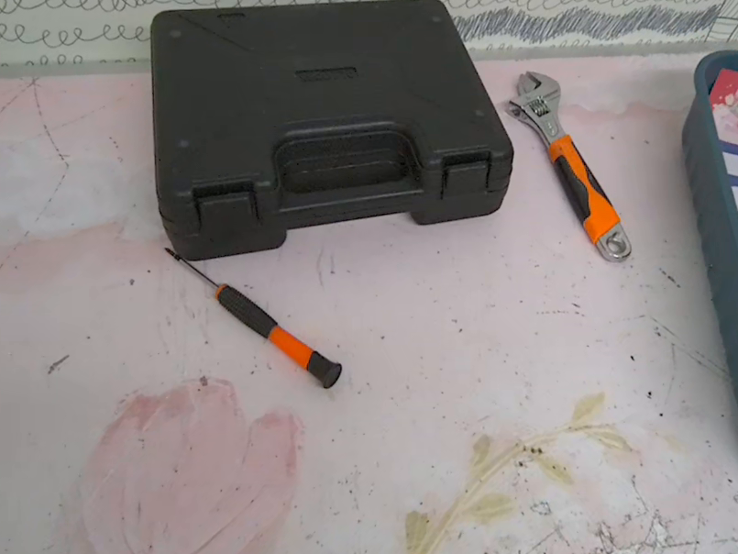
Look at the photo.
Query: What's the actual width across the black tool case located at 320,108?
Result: 22.3 centimeters.
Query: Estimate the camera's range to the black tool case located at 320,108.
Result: 41.3 centimeters.
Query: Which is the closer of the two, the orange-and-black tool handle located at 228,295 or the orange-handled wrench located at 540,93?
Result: The orange-and-black tool handle.
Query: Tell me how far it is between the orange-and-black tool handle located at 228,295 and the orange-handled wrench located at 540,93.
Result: 30.9 centimeters.
